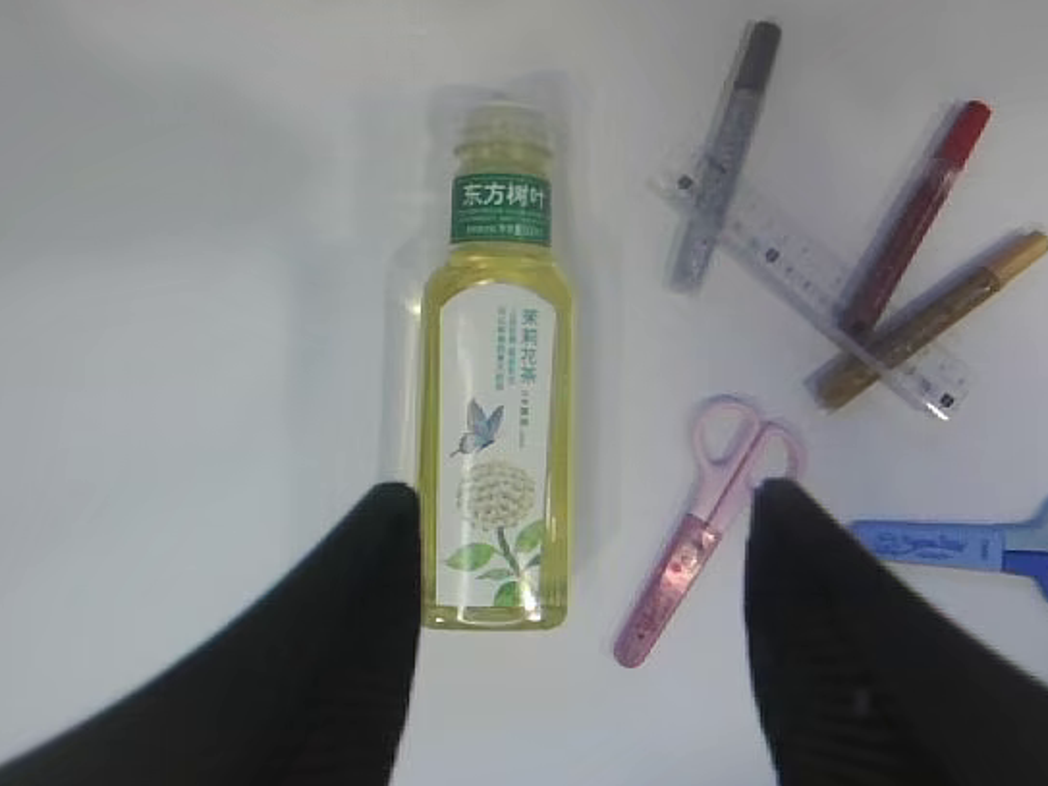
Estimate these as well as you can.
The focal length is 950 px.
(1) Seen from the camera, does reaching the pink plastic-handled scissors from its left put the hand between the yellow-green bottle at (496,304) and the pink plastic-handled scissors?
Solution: yes
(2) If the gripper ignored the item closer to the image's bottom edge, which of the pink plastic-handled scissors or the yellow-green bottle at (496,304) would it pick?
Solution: the yellow-green bottle
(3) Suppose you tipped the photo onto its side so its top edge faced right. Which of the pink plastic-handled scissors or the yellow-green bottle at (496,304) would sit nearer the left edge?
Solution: the pink plastic-handled scissors
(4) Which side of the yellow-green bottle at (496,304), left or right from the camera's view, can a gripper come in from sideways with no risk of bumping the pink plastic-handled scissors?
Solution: left
